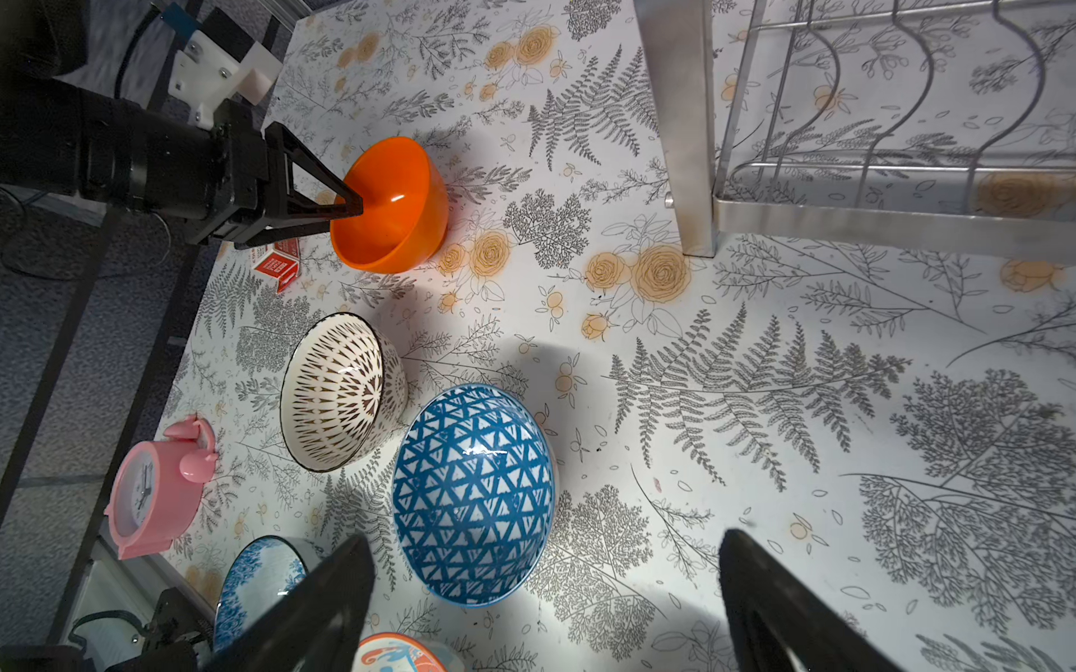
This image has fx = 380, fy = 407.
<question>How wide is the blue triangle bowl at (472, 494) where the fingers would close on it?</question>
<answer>10.6 cm</answer>
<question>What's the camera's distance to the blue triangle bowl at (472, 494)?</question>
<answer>26.8 cm</answer>
